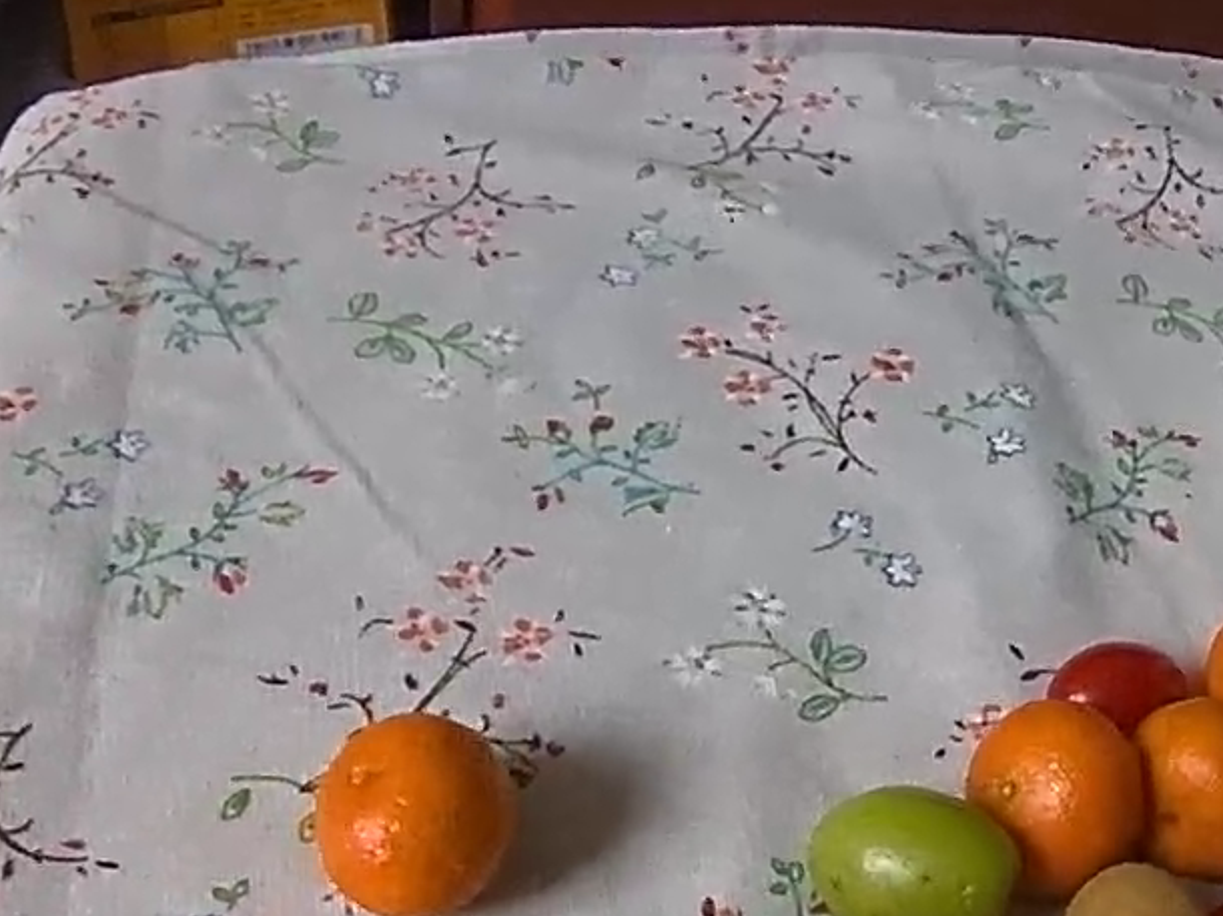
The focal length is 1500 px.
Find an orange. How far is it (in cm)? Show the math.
Pixel: (418, 800)
Edge pixels: (315, 816), (516, 816)
Span in the image = 516 - 315 = 201 px
Actual span: about 3.2 cm
Depth = focal length * actual span / span in the image = 1500 * 3.2 / 201 = 23.9 cm
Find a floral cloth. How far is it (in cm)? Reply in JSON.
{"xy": [706, 419], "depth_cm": 33.3}
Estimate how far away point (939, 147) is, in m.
0.41
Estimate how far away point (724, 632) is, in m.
0.29
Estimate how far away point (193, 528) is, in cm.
30.1
